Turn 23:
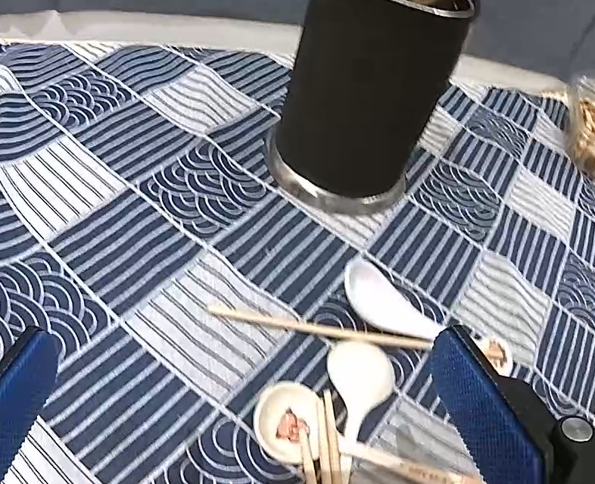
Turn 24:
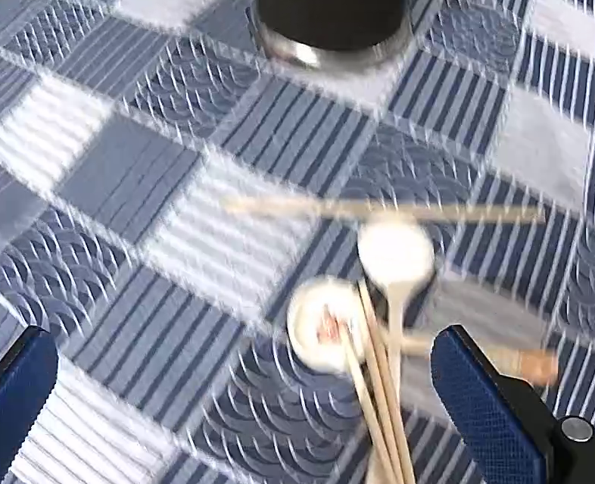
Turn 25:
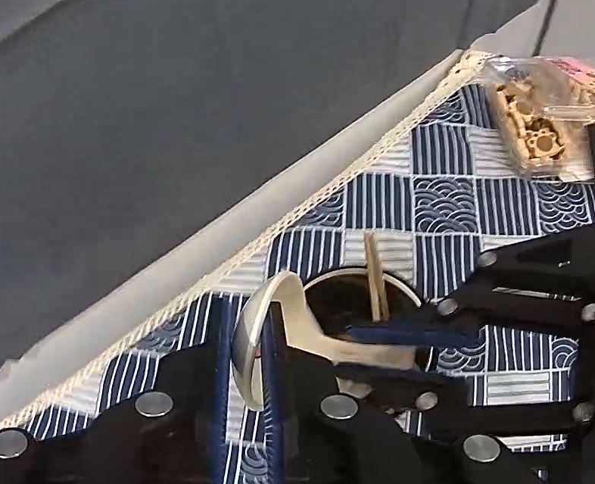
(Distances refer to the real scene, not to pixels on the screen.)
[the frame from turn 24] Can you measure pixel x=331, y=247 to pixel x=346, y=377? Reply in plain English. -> The segment joining pixel x=331, y=247 and pixel x=346, y=377 has a length of 7.0 cm.
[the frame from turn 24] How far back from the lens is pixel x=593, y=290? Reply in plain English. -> Measured from the camera, pixel x=593, y=290 is 24.6 cm away.
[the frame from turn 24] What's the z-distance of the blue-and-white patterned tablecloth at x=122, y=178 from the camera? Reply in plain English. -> Looking through the camera, the blue-and-white patterned tablecloth at x=122, y=178 is about 26.3 cm away.
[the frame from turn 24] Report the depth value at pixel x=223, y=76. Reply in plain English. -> The distance from the camera to pixel x=223, y=76 is 29.0 cm.
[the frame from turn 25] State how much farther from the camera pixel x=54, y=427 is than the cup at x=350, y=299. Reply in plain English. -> Along the optical axis, pixel x=54, y=427 lies beyond the cup at x=350, y=299 by 9.4 cm.
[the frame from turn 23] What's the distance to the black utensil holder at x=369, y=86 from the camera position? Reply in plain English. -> From the lens, the black utensil holder at x=369, y=86 is about 26.5 cm away.
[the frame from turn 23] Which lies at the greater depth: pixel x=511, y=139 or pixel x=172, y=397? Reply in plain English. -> Checking pixel x=511, y=139 against pixel x=172, y=397, the farther from the camera turns out to be pixel x=511, y=139.
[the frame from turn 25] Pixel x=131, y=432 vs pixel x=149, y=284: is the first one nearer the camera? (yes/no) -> yes
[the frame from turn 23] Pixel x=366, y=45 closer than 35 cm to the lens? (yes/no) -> yes
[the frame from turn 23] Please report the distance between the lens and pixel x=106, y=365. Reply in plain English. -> The scene depth at pixel x=106, y=365 is 23.1 cm.
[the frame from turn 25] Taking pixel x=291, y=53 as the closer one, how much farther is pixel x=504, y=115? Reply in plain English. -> Compared with pixel x=291, y=53, pixel x=504, y=115 is farther from the lens by 13.2 cm.
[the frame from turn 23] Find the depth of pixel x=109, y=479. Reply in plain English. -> The estimated depth of pixel x=109, y=479 from the camera is 19.5 cm.
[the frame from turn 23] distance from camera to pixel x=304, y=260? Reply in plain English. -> The z-distance from the camera to pixel x=304, y=260 is 30.7 cm.
